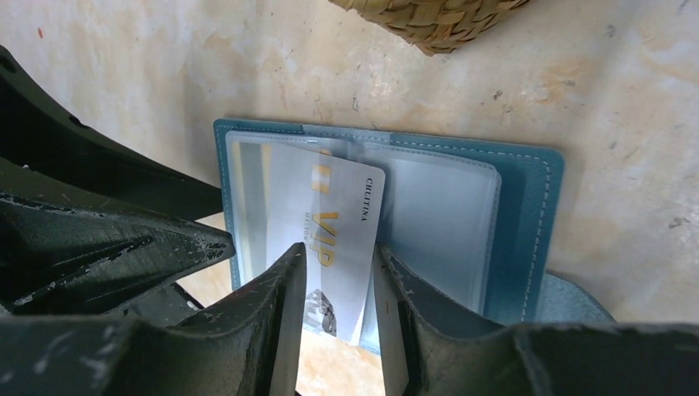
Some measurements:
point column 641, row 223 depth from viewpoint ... 101 mm
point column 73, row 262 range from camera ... 140 mm
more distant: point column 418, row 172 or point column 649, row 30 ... point column 418, row 172
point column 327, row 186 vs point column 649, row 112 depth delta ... 55 mm
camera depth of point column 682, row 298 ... 101 mm
